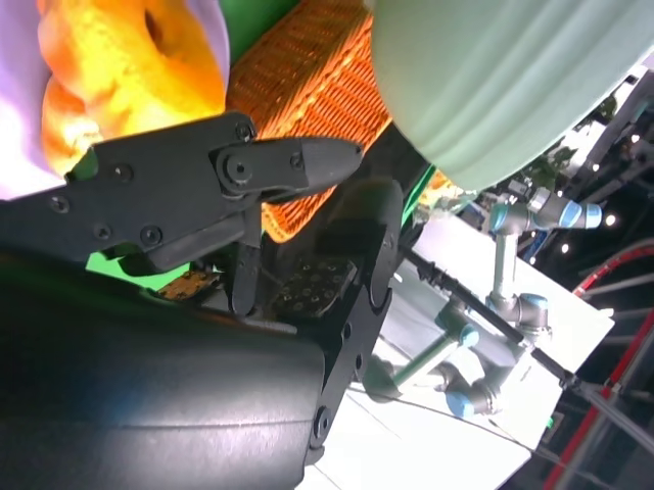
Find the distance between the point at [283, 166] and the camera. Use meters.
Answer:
About 0.122 meters.
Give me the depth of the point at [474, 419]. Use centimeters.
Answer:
It's 171.1 centimeters away.
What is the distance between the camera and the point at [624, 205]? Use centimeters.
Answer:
The point at [624, 205] sits about 496.3 centimeters away.
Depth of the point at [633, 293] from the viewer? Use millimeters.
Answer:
Somewhere near 4421 millimeters.
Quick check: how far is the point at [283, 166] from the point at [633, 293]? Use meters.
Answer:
Roughly 5.511 meters in a straight line.
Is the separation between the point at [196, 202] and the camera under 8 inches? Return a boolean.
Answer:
true
